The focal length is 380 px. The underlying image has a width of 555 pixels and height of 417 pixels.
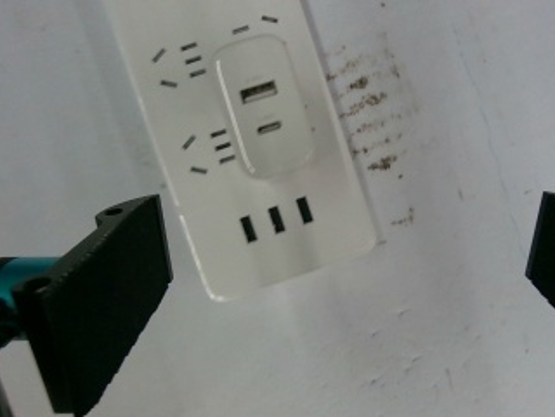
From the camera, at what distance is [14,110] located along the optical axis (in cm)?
21.1

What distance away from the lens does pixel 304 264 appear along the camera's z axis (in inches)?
7.04

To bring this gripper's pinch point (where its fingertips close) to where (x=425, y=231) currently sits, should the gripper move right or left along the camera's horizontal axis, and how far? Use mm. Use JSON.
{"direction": "right", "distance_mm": 65}

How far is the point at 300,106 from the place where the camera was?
17.6 centimetres

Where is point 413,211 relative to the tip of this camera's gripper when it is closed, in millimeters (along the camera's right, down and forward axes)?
(57, -5, 93)

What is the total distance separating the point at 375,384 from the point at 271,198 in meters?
0.124

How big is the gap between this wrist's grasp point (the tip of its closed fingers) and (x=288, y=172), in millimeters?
72

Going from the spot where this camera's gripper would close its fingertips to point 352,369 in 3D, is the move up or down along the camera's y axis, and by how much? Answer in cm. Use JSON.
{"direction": "down", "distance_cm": 8.4}

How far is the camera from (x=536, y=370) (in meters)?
0.205

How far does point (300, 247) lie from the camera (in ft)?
0.586

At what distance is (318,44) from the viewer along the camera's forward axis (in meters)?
0.203

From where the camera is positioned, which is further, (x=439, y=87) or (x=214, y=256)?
(x=439, y=87)

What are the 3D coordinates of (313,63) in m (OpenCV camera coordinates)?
(0.017, -0.068, 0.176)

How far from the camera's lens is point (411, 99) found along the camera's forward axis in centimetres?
20.2

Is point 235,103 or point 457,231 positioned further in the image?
point 457,231

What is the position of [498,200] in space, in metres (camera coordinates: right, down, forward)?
(0.125, -0.004, 0.202)

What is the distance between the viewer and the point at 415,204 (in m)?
0.204

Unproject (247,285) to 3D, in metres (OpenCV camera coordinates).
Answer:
(-0.014, 0.037, 0.181)

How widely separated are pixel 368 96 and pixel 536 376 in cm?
18.8

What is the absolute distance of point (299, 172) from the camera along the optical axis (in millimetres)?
178

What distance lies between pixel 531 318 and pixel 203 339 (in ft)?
0.613

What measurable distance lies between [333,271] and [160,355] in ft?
0.349

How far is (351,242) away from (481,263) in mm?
86

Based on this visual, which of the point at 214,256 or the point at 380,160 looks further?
the point at 380,160
